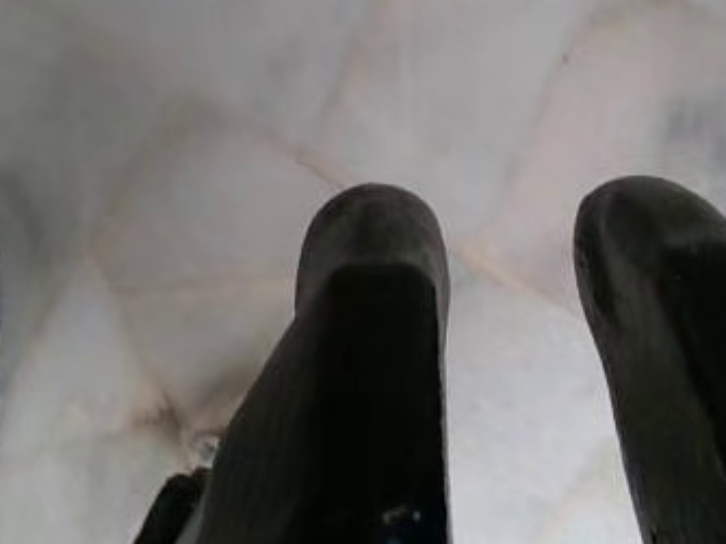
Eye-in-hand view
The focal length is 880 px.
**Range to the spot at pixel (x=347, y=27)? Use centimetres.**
Roughly 64.9 centimetres.

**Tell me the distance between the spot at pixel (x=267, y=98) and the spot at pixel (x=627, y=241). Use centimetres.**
Looks like 59.1 centimetres.

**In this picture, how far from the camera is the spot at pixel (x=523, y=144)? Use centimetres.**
64.5 centimetres, roughly.

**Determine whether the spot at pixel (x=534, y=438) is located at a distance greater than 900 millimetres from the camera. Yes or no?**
No.

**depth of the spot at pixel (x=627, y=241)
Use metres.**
Roughly 0.086 metres.

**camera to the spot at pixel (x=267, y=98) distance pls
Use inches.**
Somewhere near 25.7 inches.

